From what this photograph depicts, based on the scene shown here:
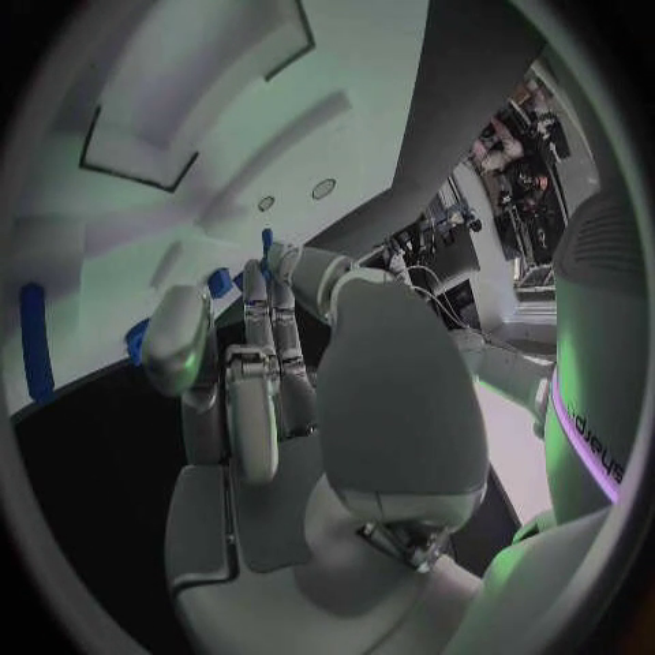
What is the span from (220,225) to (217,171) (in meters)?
0.042

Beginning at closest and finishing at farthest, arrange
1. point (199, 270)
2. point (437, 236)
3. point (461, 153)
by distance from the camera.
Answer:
point (199, 270), point (461, 153), point (437, 236)

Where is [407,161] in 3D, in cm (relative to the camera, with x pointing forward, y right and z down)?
(16.9, 10.0, -15.6)

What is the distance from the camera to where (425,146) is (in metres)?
0.150

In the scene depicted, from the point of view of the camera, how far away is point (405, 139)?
0.423 ft

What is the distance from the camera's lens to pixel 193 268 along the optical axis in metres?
0.129

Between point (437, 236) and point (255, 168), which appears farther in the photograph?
point (437, 236)

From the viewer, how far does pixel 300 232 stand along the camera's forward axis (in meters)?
0.206

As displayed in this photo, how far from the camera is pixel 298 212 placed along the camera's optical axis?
6.08 inches

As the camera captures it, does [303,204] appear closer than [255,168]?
No

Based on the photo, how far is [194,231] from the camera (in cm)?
9.8

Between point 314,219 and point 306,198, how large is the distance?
0.050 metres

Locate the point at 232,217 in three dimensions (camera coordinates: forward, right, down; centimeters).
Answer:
(11.0, -6.3, -6.1)

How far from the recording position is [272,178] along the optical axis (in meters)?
0.098

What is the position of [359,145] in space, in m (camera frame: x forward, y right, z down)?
(0.112, 0.028, -0.110)

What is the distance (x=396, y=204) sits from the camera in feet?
0.982

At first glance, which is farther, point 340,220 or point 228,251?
point 340,220

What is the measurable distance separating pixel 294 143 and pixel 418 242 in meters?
0.826

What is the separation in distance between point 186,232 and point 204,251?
28 mm

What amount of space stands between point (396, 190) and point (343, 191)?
0.132 meters

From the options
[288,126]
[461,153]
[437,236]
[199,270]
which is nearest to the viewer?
[288,126]

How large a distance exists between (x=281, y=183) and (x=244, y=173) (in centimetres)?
3.0

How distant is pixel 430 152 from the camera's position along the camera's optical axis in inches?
6.49
